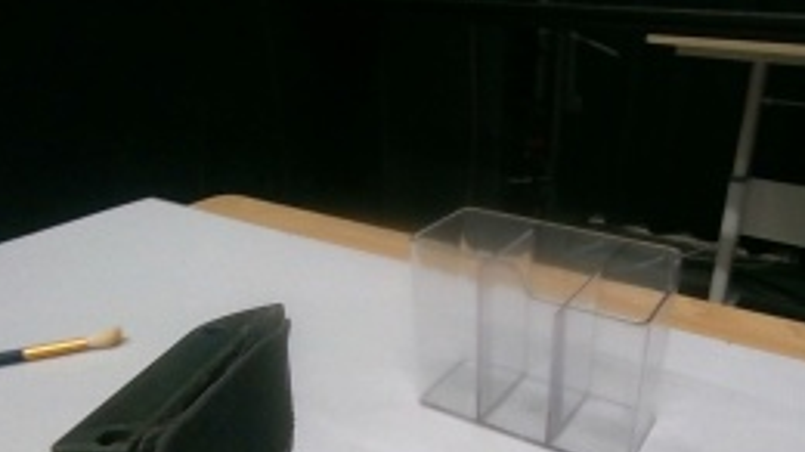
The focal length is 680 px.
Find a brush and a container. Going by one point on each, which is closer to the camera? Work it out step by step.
Brush: pixel (106, 339), depth ≈ 43.3 cm
Container: pixel (574, 277), depth ≈ 36.8 cm
Compare the depths: 36.8 < 43.3
Answer: container
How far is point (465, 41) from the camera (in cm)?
148.2
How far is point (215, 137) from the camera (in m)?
1.53
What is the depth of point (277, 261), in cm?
56.5
